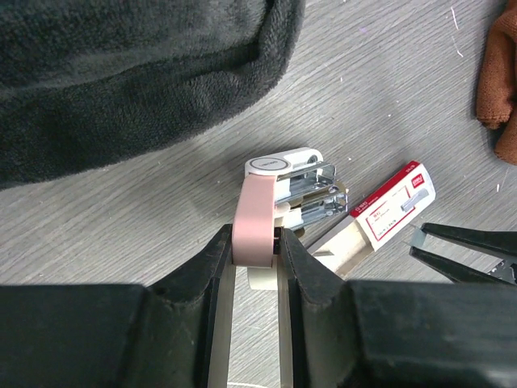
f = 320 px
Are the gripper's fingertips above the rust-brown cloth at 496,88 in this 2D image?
no
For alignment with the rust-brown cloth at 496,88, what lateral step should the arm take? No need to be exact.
19cm to the right
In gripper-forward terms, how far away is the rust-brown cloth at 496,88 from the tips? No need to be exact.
14cm
